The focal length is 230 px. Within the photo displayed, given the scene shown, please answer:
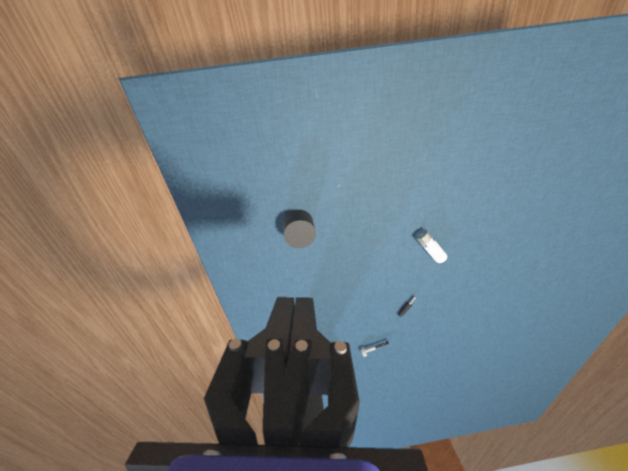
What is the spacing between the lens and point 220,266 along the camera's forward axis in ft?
0.862

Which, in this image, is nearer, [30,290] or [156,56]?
[156,56]

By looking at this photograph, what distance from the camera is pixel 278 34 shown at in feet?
2.196

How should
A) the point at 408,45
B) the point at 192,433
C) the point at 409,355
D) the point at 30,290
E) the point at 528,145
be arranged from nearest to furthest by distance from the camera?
the point at 408,45 → the point at 528,145 → the point at 409,355 → the point at 30,290 → the point at 192,433

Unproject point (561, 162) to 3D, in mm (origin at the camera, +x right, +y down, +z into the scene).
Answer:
(263, -78, 247)

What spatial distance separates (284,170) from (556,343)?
0.591 meters

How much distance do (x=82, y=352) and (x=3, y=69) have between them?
1256mm

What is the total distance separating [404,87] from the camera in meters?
0.195

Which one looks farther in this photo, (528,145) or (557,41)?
(528,145)

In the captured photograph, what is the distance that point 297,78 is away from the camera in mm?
183

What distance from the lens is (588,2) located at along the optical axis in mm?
716

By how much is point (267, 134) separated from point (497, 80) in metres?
0.204

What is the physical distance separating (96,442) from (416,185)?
8.736 feet

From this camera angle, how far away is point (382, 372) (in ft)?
1.358

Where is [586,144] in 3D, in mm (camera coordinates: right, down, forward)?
(281, -94, 240)

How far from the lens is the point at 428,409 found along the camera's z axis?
51.3 cm

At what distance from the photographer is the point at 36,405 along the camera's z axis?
138.0 cm
